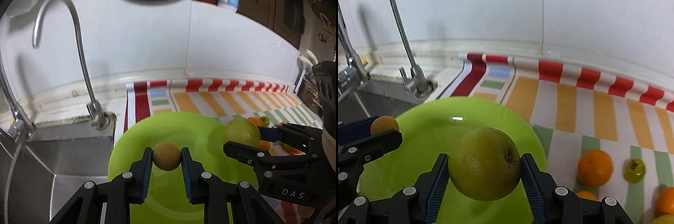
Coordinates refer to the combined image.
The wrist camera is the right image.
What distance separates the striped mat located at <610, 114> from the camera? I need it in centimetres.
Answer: 22.3 centimetres
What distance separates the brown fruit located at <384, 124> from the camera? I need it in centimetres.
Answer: 14.3 centimetres
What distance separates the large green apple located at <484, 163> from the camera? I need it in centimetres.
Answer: 9.4 centimetres
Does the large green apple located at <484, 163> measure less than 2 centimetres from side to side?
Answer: no
